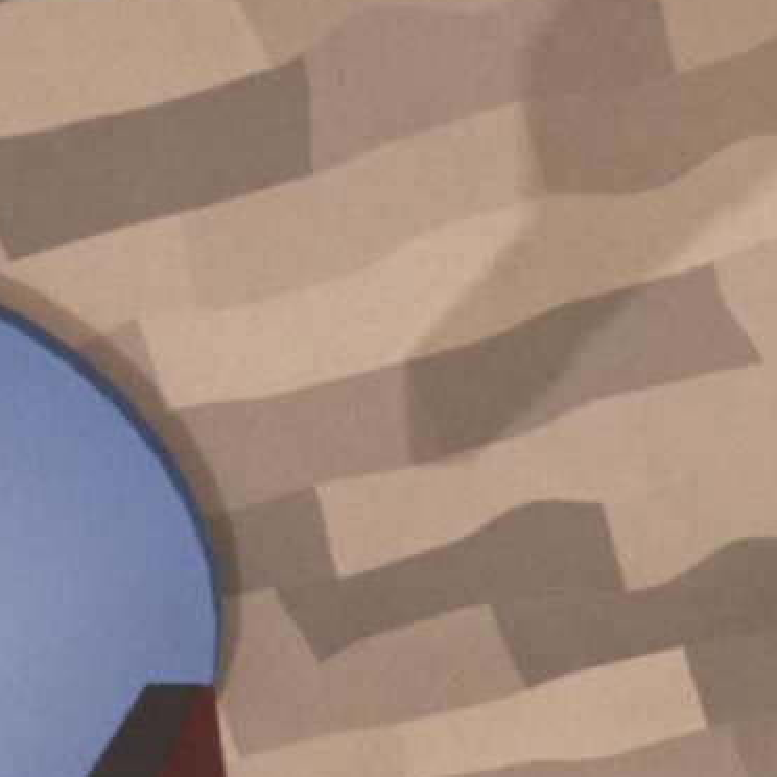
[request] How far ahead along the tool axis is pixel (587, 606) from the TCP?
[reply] Approx. 3.6 centimetres.
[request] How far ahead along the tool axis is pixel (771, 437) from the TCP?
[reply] Approx. 3.6 centimetres.
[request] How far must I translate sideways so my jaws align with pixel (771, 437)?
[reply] Right: 2.5 centimetres.
